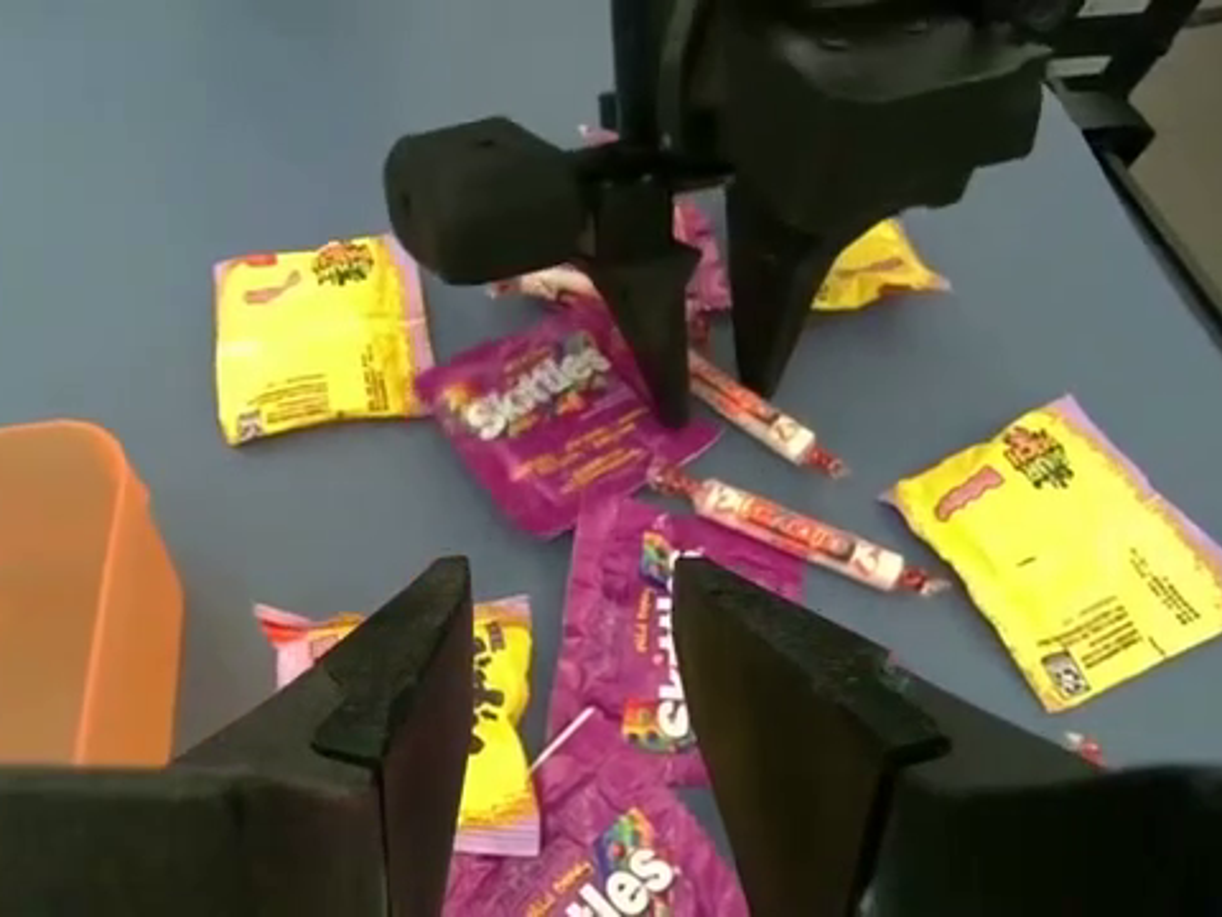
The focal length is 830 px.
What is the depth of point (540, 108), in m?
0.375
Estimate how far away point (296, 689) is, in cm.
7.0
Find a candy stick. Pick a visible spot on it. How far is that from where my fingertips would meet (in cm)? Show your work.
Where the fingertips would meet: pixel (573, 611), depth ≈ 11.0 cm
Candy stick: pixel (749, 513), depth ≈ 25.9 cm
Forward = object depth - fingertip depth = 25.9 - 11.0 = 14.9 cm
Right of the fingertips ≈ 6.9 cm
Down from the fingertips ≈ -0.4 cm
Distance = √(forward² + right² + down²) = √(14.9² + 6.9² + (-0.4)²) = 16.4 cm
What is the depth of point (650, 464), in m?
0.274
